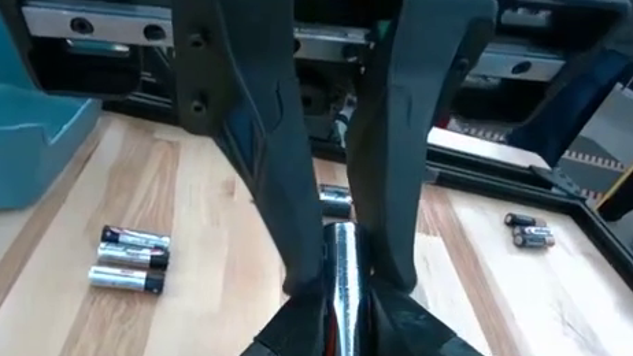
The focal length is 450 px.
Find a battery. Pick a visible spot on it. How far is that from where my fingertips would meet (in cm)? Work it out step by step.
Where the fingertips would meet: pixel (331, 305), depth ≈ 10.9 cm
Battery: pixel (115, 253), depth ≈ 31.3 cm
Ahead = object depth − fingertip depth = 31.3 − 10.9 = 20.4 cm
Right of the fingertips ≈ -13.2 cm
Down from the fingertips ≈ -0.1 cm
Total distance = √(ahead² + right² + down²) = √(20.4² + (-13.2)² + (-0.1)²) = 24.3 cm
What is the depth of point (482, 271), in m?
0.438
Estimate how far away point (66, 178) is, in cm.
37.7
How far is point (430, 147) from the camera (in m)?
0.592
